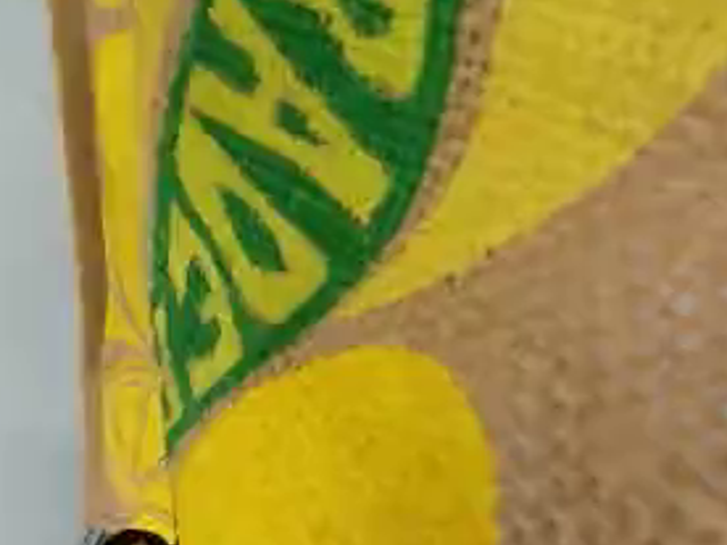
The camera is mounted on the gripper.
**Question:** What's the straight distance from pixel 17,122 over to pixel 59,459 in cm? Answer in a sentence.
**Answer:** Measured in 3D, the distance from pixel 17,122 to pixel 59,459 is 44.7 centimeters.

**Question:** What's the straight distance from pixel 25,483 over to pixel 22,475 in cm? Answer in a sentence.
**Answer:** Measured in 3D, the distance from pixel 25,483 to pixel 22,475 is 1.4 centimeters.

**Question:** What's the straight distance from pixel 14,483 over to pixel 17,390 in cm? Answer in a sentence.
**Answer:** Measured in 3D, the distance from pixel 14,483 to pixel 17,390 is 15.2 centimeters.

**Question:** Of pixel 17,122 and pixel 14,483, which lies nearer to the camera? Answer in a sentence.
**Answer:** Checking pixel 17,122 against pixel 14,483, the one with less depth is pixel 17,122.

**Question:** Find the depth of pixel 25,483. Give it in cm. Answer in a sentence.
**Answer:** The picture puts pixel 25,483 at a depth of 81.0 centimeters.

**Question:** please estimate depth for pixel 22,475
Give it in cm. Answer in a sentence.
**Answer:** Looking through the camera, pixel 22,475 is about 80.6 centimeters away.

